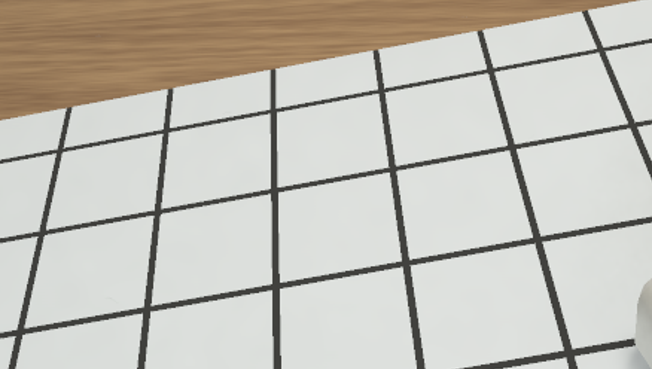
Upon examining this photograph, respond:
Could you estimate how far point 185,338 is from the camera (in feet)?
0.893

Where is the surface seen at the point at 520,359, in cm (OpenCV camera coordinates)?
(5.3, 4.8, 24.3)

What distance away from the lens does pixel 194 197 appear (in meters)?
0.312

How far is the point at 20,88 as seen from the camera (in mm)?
378

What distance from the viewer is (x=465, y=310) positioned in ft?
0.845

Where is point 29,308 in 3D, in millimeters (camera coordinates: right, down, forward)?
(-94, 39, 294)

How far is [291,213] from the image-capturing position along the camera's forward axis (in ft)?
0.977

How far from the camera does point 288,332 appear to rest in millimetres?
266

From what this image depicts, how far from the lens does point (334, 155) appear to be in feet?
1.024

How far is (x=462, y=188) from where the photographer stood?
28.9cm

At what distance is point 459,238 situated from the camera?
27.6cm
